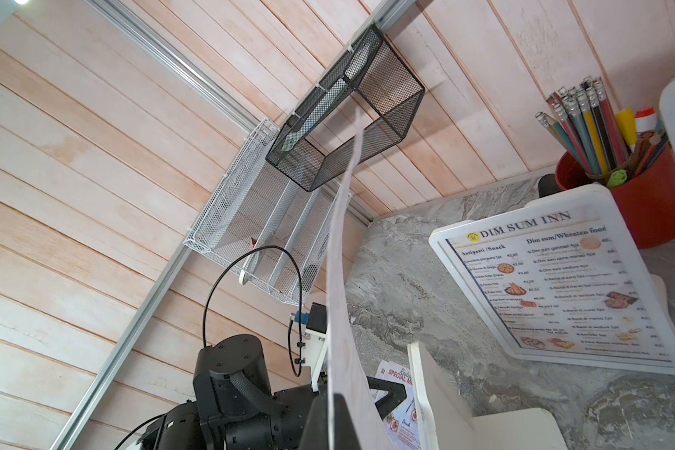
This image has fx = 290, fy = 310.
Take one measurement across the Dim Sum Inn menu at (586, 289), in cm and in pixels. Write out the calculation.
Real size ≈ 18.7 cm
Opposite edges: (494, 334), (642, 262)
Size in the image = √((642 - 494)² + (334 - 262)²) = 165 px
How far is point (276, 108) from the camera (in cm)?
75.8
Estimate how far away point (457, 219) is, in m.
0.65
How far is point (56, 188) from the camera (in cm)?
62.8
